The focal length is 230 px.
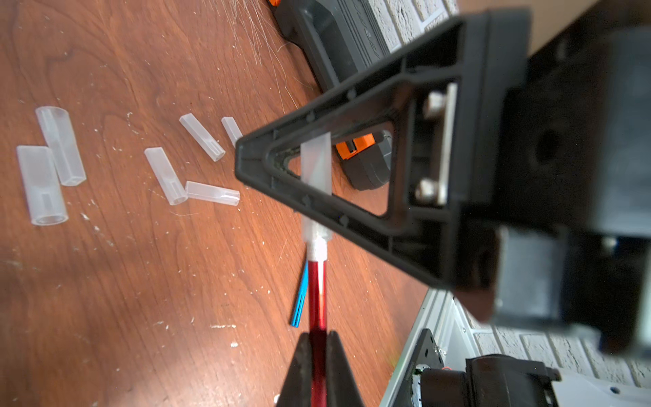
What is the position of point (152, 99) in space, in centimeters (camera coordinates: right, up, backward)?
(-13.3, 8.2, -18.1)

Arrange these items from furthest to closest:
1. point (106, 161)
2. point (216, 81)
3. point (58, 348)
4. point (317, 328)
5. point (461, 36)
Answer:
point (216, 81)
point (106, 161)
point (58, 348)
point (317, 328)
point (461, 36)

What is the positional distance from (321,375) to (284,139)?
0.076 meters

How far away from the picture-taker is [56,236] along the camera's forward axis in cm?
12.3

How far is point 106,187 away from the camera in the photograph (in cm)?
14.5

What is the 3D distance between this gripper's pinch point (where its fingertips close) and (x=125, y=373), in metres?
0.119

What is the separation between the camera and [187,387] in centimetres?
14.5

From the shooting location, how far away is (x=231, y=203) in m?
0.203

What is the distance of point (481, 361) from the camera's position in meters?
0.263

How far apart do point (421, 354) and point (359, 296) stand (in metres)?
0.151

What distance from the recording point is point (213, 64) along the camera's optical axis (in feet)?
0.775

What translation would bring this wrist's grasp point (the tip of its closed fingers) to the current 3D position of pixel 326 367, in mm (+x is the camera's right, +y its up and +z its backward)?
(2, 4, 23)

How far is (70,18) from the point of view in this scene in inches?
6.21

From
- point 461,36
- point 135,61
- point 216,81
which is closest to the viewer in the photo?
point 461,36

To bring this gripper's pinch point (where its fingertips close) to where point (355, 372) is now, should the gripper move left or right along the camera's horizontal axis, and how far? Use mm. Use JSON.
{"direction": "right", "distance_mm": 40}

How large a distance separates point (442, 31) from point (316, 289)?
8.6 cm

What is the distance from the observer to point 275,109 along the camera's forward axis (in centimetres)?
28.6

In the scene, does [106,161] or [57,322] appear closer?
[57,322]

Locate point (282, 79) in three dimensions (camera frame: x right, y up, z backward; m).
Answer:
(-0.052, 0.169, -0.317)

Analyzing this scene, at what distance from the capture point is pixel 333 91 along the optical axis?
0.081 metres

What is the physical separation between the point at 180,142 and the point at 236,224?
7.7 centimetres

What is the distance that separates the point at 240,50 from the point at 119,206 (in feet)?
0.714

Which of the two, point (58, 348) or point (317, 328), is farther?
point (58, 348)

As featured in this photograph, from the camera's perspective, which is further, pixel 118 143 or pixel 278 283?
pixel 278 283

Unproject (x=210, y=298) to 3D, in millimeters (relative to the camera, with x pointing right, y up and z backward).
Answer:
(-81, -62, -170)

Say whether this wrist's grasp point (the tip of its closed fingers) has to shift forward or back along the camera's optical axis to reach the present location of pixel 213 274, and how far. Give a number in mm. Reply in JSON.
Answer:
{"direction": "forward", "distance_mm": 81}

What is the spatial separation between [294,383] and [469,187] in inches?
2.76
